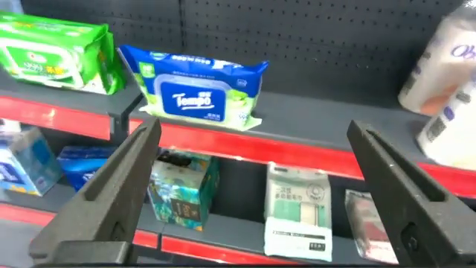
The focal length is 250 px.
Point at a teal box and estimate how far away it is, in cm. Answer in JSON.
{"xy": [182, 188], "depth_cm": 54.4}
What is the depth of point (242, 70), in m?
0.327
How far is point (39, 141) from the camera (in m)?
0.652
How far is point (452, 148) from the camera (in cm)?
34.7
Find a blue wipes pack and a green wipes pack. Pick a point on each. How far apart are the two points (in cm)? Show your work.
Blue wipes pack: pixel (201, 89), depth ≈ 34.1 cm
Green wipes pack: pixel (58, 52), depth ≈ 37.1 cm
Offset in the image plane ≈ 23.2 cm
Depth offset = 37.1 - 34.1 = 3.0 cm
Distance = √(offset in the image plane² + depth offset²) = √(23.2² + 3.0²) = 23.4 cm
